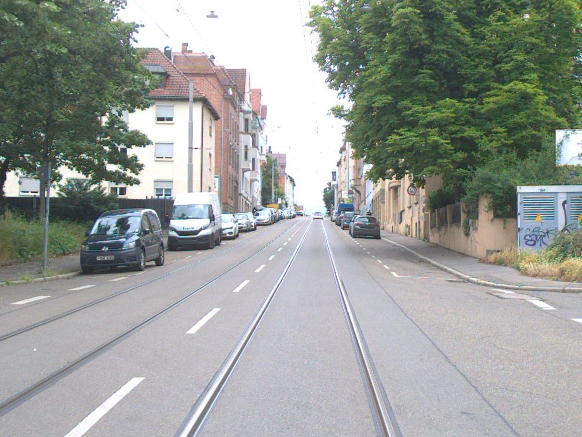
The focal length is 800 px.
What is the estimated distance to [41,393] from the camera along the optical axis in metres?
7.23

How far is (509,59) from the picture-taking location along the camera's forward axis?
30840 mm

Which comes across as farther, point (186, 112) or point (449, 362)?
point (186, 112)

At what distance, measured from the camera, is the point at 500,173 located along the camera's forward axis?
2875cm

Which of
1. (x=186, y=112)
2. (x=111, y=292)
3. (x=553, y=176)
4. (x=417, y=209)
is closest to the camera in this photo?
(x=111, y=292)

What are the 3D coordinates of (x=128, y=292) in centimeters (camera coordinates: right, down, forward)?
(-335, 146, 1693)

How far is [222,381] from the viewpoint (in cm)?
777

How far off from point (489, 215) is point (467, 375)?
68.8 ft

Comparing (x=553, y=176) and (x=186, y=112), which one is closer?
(x=553, y=176)

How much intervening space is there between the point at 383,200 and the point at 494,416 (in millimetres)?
66430

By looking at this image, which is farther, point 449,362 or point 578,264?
point 578,264

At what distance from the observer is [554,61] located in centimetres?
3352

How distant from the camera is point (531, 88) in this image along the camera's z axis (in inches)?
1171

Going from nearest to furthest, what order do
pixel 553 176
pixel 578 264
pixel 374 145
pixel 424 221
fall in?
pixel 578 264, pixel 553 176, pixel 374 145, pixel 424 221

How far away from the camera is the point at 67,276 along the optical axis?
73.9ft

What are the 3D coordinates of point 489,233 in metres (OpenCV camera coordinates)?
(7.08, 0.52, 28.26)

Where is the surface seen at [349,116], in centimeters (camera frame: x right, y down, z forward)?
(280, -463, 3833)

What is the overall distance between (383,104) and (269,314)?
1933 cm

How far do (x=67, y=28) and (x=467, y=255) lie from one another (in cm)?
1658

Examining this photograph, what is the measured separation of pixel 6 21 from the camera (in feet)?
54.5

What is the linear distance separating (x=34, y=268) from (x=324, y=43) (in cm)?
1741

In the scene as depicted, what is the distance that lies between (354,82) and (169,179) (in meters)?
32.1

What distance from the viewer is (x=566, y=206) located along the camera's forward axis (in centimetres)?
2544
